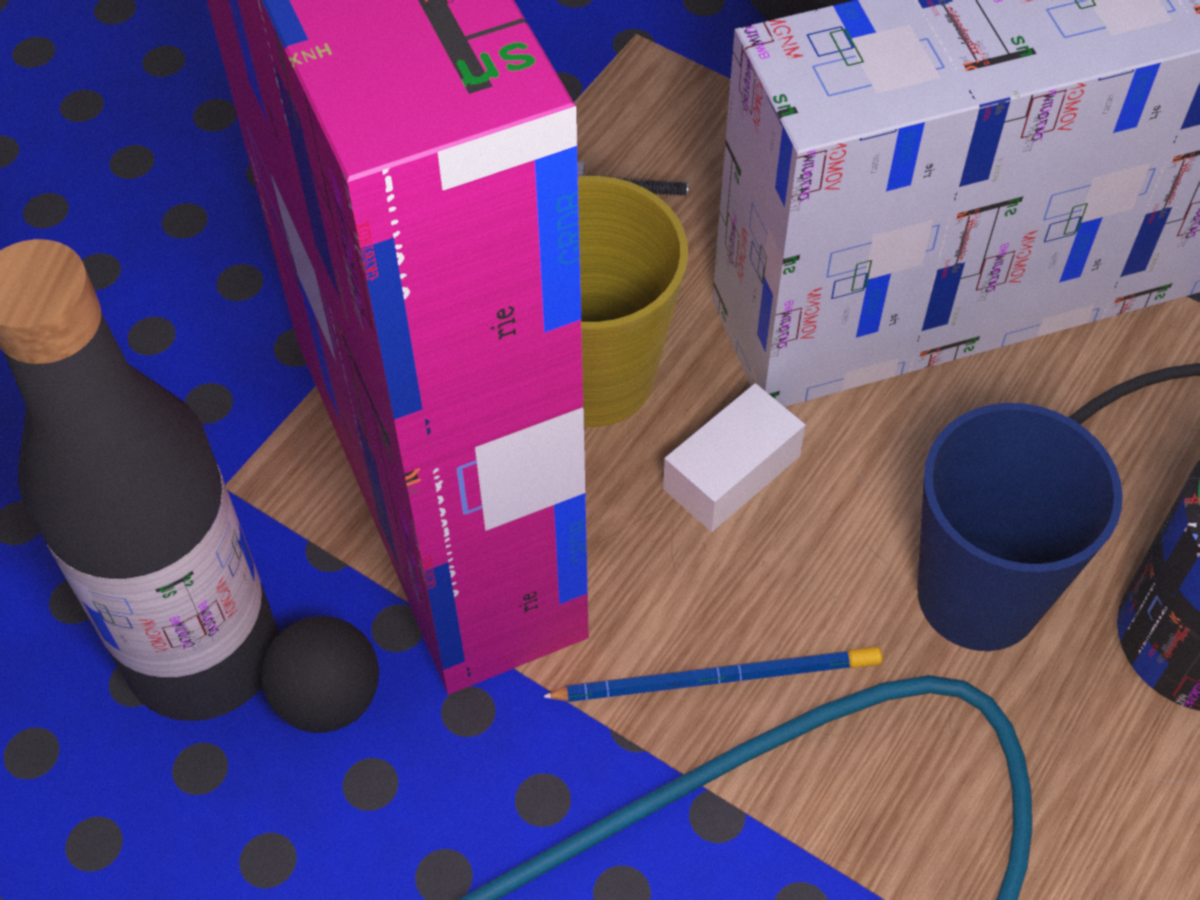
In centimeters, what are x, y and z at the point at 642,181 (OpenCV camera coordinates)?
(1.9, -12.0, 77.1)

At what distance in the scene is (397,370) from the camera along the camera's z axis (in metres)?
0.47

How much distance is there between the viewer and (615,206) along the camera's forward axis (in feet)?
2.25

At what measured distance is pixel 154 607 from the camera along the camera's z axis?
22.48 inches

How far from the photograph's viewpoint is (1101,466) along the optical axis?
2.002ft

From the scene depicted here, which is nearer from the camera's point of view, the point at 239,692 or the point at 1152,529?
the point at 239,692

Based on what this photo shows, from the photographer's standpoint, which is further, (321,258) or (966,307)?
(966,307)

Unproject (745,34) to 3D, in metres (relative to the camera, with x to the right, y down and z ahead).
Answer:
(0.051, -0.147, 0.612)

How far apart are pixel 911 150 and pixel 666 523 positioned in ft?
0.59

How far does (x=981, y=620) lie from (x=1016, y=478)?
0.185ft

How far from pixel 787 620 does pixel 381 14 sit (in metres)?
0.32

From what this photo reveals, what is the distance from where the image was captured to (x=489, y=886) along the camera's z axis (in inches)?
23.93

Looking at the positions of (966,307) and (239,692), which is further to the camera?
(966,307)

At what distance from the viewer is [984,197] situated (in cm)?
64.0

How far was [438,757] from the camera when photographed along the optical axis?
64.2cm

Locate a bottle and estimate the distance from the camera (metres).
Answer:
(129, 498), 0.525 metres

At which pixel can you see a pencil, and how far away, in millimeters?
(719, 675), 650 millimeters

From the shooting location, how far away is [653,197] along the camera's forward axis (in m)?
0.67

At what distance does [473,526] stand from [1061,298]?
296mm
